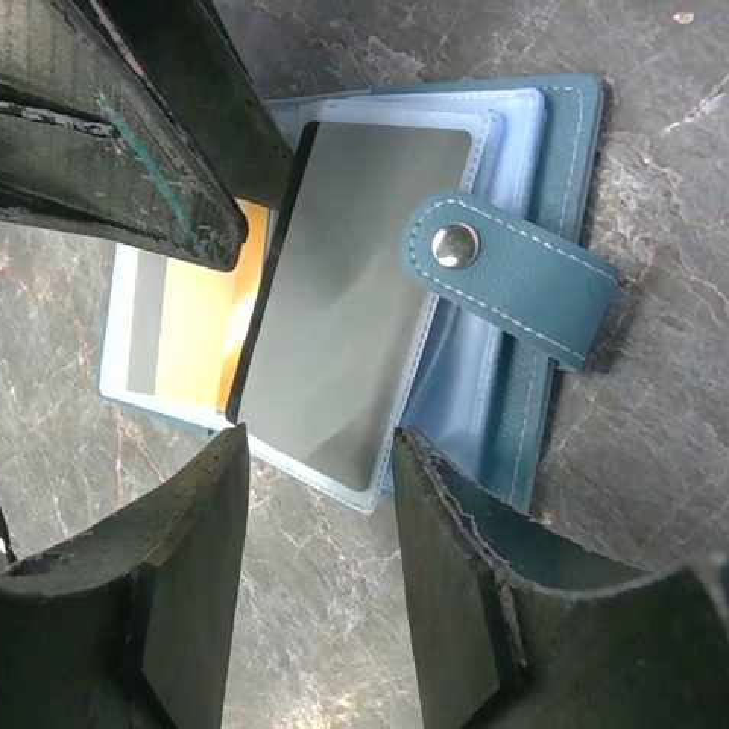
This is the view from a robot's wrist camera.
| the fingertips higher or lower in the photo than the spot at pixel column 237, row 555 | Higher. |
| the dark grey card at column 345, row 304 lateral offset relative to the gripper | 6 millimetres right. |
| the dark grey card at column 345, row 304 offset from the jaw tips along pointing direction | 35 millimetres. |
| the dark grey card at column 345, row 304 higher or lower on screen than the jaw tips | Higher. |
